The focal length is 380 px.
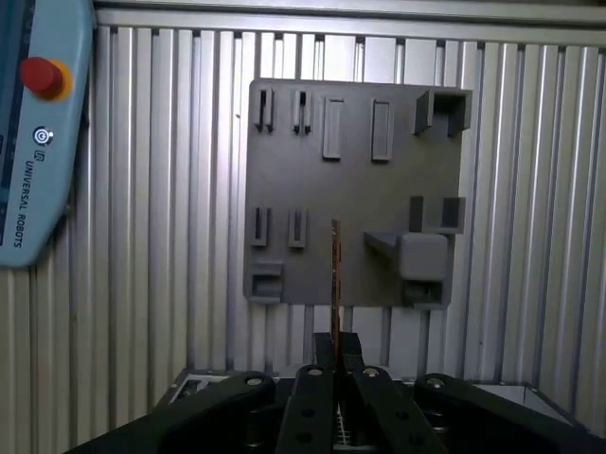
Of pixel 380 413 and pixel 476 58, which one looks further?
pixel 476 58

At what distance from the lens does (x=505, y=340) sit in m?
0.376

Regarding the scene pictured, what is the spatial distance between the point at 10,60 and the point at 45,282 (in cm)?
20.5

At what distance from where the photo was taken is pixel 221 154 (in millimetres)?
361

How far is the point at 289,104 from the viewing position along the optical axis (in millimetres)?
350

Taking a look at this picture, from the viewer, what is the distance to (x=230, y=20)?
35.4cm

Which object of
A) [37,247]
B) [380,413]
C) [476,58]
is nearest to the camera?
[380,413]

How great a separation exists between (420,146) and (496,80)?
10.0cm

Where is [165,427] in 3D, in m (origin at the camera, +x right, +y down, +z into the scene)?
(-0.031, 0.045, 0.084)

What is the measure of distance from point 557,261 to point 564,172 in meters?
0.089

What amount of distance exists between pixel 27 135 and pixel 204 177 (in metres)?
0.153

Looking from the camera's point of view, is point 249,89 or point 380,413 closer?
point 380,413

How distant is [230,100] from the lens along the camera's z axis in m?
0.359

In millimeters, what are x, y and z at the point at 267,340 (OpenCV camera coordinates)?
(-36, 110, 374)

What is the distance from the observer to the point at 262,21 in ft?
1.161

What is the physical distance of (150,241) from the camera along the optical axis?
1.205 ft

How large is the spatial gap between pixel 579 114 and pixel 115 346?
20.28 inches

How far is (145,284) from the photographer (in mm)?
367

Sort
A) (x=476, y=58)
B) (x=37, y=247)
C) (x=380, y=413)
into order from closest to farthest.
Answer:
(x=380, y=413) < (x=37, y=247) < (x=476, y=58)

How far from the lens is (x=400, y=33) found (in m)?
0.355

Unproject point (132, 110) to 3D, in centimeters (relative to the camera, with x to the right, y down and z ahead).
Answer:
(-16.5, -11.6, 35.8)

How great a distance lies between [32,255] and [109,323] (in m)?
0.094

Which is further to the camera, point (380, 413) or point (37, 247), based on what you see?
point (37, 247)
